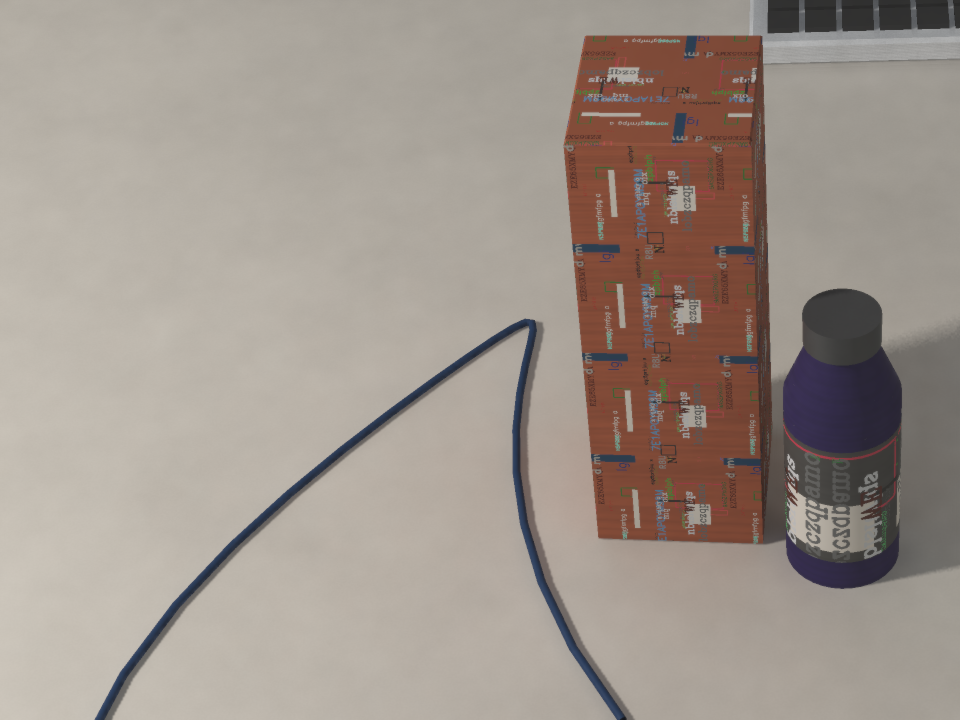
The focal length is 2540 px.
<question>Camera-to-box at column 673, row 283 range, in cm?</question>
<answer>96.0cm from the camera.</answer>
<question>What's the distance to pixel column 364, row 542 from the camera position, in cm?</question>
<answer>106.8cm, roughly.</answer>
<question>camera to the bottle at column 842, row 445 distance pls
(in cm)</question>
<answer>I'd say 97.1cm.</answer>
